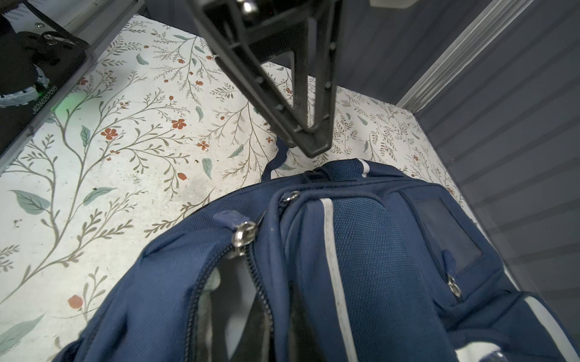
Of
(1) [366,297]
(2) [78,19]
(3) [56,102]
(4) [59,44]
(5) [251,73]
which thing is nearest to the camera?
(5) [251,73]

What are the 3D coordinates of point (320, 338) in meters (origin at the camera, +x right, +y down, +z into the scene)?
(0.020, 0.075, 0.100)

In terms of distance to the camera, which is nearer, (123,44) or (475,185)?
(123,44)

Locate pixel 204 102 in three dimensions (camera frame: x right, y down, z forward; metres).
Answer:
(-0.120, -0.108, 0.324)

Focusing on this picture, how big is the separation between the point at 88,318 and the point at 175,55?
0.365 m

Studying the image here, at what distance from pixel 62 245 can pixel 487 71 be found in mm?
785

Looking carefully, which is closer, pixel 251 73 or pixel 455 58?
pixel 251 73

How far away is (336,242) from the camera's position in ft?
0.435

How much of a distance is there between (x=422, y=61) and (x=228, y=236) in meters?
0.676

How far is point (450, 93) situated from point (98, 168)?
2.472ft

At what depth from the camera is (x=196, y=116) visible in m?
0.302

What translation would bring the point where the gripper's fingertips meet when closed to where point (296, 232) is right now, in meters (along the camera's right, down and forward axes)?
(0.011, -0.018, 0.030)

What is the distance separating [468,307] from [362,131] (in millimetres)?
326

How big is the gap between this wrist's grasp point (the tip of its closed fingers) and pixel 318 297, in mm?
29

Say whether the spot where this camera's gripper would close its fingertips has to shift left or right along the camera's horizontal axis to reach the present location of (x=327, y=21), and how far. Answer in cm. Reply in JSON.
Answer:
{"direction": "right", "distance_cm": 2.2}

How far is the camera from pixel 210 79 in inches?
14.11

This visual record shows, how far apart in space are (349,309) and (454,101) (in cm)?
63.9

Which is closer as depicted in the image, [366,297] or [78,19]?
[366,297]

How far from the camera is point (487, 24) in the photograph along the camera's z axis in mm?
467

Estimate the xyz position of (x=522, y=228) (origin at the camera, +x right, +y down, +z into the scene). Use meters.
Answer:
(0.461, 0.094, 0.388)

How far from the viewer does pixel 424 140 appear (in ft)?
1.735

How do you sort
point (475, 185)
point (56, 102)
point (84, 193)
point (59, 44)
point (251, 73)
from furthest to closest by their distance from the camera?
point (475, 185), point (59, 44), point (56, 102), point (84, 193), point (251, 73)

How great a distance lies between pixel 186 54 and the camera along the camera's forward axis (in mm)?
372

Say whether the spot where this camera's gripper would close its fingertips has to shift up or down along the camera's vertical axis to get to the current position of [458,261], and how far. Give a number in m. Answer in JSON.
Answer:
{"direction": "down", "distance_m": 0.037}

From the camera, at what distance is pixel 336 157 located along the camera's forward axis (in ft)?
1.195

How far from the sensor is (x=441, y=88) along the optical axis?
0.566 m

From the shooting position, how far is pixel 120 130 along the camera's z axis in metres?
0.249
